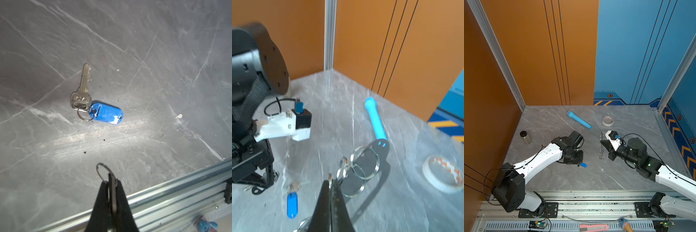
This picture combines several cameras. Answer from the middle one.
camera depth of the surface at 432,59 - 48.6 cm
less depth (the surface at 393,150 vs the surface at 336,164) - the surface at 336,164
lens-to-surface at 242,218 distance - 25.4 cm
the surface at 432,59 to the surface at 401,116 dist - 22.1 cm
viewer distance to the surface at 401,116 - 58.8 cm
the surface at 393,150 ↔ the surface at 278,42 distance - 65.0 cm
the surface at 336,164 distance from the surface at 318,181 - 6.6 cm
